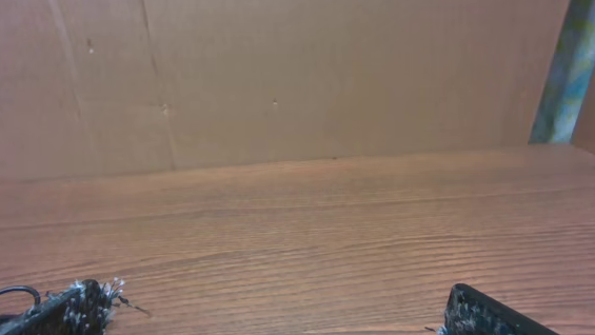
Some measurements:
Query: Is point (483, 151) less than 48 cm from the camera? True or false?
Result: False
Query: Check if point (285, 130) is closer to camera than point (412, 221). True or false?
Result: False
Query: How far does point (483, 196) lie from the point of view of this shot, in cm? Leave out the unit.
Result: 49.2
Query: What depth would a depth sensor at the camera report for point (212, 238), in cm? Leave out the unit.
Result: 42.8
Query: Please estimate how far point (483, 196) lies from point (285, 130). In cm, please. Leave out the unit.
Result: 32.9
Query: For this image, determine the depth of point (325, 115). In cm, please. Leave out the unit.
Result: 61.3
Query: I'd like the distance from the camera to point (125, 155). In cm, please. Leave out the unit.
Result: 61.6
